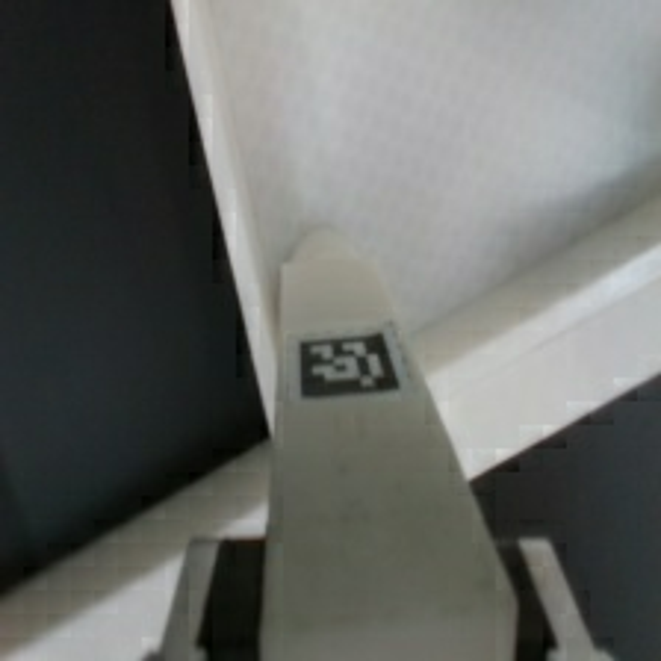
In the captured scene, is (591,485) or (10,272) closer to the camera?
(10,272)

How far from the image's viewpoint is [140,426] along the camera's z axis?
187mm

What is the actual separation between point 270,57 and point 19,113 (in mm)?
88

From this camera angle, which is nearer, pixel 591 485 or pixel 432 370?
pixel 432 370

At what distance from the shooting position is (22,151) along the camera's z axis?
6.51 inches

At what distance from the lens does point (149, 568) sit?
169 mm

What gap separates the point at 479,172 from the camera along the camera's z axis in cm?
17.9

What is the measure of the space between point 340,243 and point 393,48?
0.044 meters

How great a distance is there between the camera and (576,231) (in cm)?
18.6

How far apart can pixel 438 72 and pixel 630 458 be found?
13.4 centimetres

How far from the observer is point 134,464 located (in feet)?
0.621

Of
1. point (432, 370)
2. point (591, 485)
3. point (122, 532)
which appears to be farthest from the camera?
point (591, 485)

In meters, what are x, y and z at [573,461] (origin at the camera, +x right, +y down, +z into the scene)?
(0.106, 0.034, 0.208)

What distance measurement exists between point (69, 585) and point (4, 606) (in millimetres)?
32

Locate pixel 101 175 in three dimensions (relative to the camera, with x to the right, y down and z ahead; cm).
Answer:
(-8.4, -3.0, 16.9)

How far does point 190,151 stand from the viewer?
170 mm

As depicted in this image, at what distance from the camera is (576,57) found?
174 mm

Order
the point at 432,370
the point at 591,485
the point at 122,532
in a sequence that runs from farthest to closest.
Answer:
the point at 591,485 > the point at 122,532 > the point at 432,370

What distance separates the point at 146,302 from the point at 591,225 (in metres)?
0.175

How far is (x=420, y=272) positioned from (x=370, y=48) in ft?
0.169

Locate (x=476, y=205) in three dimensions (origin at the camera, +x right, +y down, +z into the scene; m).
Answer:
(0.055, -0.026, 0.181)

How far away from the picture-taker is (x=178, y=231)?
0.175 m

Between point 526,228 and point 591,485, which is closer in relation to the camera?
point 526,228
